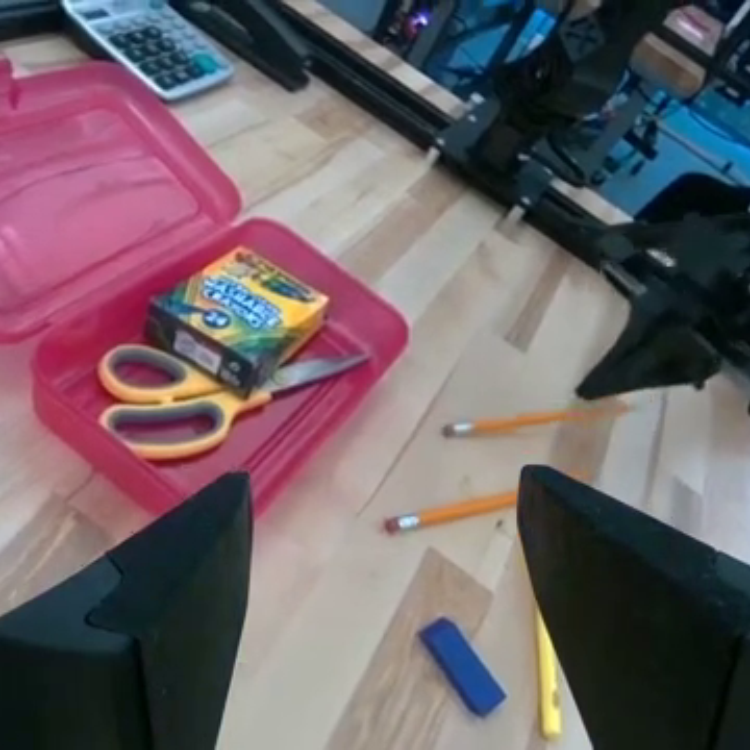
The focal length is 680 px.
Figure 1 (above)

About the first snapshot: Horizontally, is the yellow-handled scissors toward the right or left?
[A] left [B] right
A

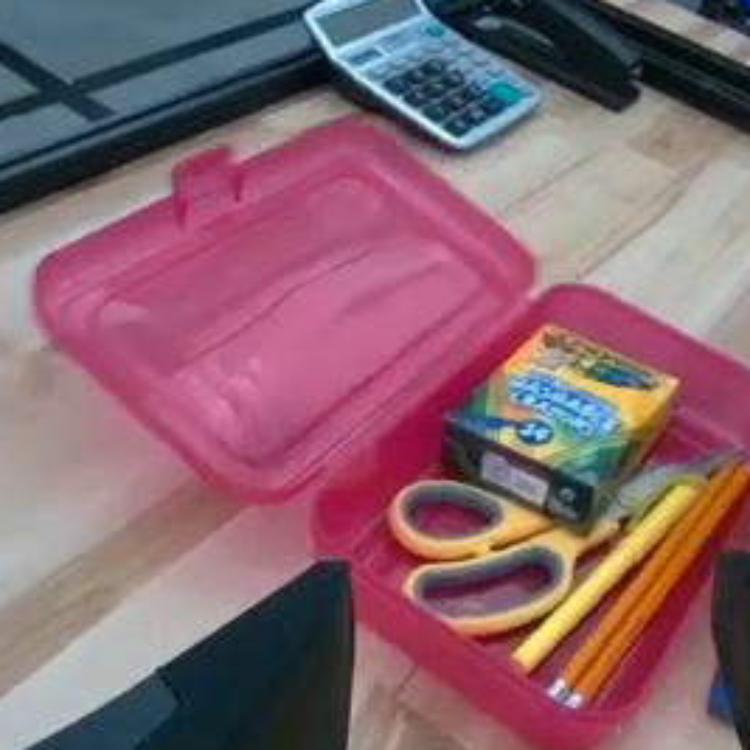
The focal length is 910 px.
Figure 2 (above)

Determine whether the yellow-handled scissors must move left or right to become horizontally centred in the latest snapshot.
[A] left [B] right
A

